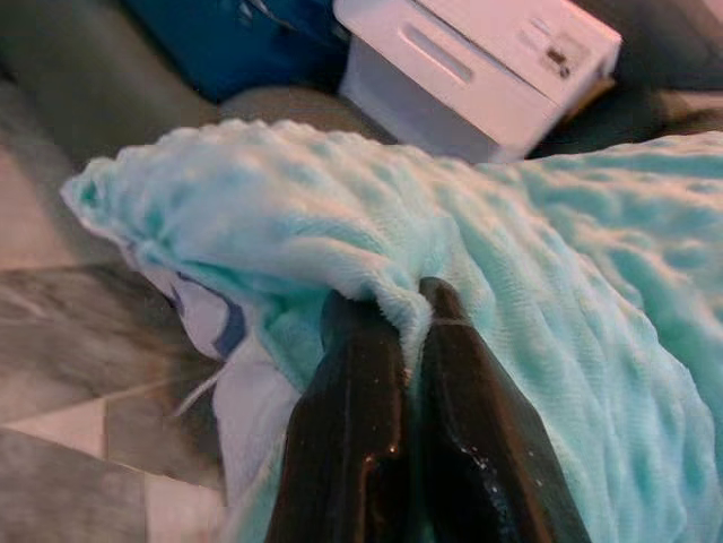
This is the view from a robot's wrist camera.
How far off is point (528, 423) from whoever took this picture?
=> about 6.5 cm
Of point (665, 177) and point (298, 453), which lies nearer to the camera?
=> point (298, 453)
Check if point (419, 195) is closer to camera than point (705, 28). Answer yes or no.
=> yes
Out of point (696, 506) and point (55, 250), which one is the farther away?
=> point (55, 250)
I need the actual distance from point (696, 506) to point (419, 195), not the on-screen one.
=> about 10.7 cm
